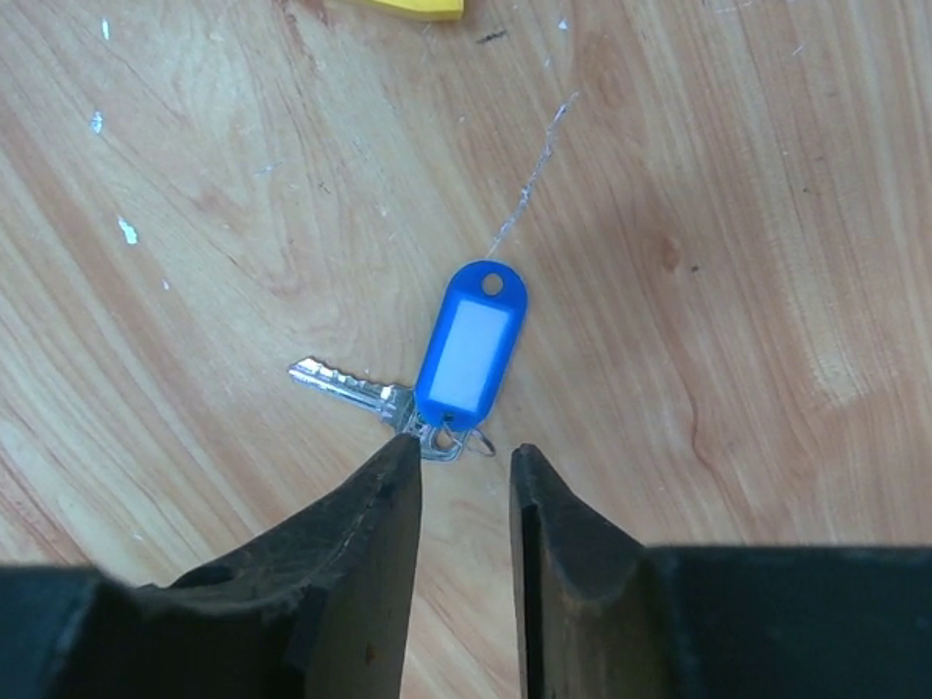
**Question:** Relative to the point where the closed fingertips meet, find the position of the silver key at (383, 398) along the camera axes x forward, y left, z up. Give the answer in metres.
**Answer:** 0.040, 0.024, 0.010

**Question:** Give me the position of the blue tag, taking the gripper's closed fingertip point as the reference, in metres along the camera axes (x forward, y left, z up).
**Answer:** 0.029, -0.005, 0.036

